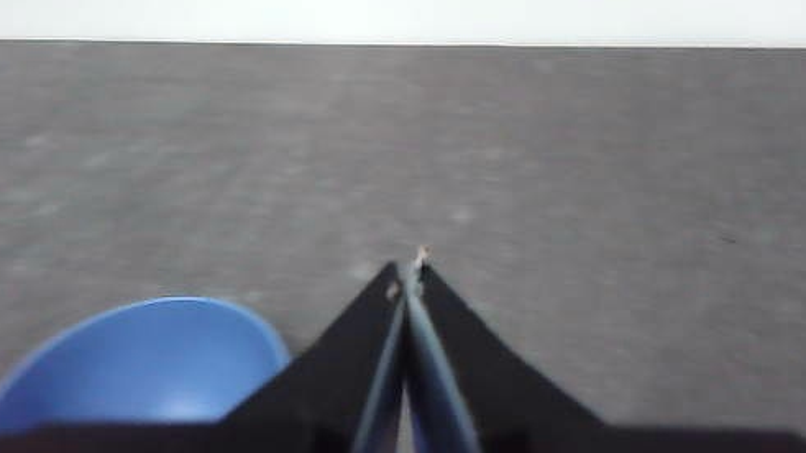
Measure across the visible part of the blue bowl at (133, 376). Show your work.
Actual size ≈ 13.8 cm
Edges: (8, 374), (288, 351)
Apparent size = √((288 - 8)² + (374 - 351)²) = 281 px
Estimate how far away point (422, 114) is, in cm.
67.7
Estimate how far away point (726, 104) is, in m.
0.652
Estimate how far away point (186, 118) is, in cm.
69.8
